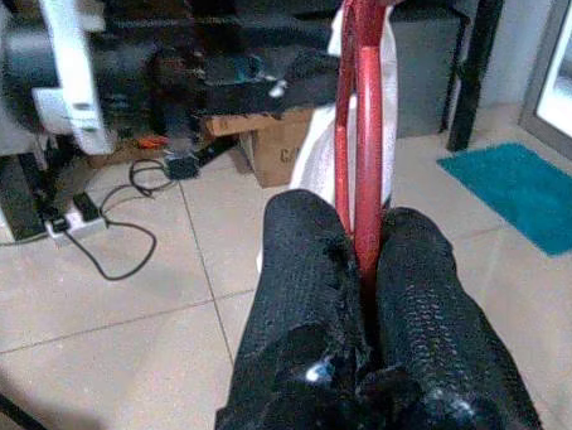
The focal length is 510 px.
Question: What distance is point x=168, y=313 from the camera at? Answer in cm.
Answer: The depth is 110.2 centimeters.

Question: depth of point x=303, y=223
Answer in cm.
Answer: Somewhere near 8.1 centimeters.

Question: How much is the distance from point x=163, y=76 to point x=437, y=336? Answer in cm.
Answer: Roughly 15.8 centimeters.

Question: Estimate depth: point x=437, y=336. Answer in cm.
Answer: About 6.2 centimeters.

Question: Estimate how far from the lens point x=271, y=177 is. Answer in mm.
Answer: About 1414 millimeters from the camera.

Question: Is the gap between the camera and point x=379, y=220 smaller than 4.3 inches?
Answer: Yes.

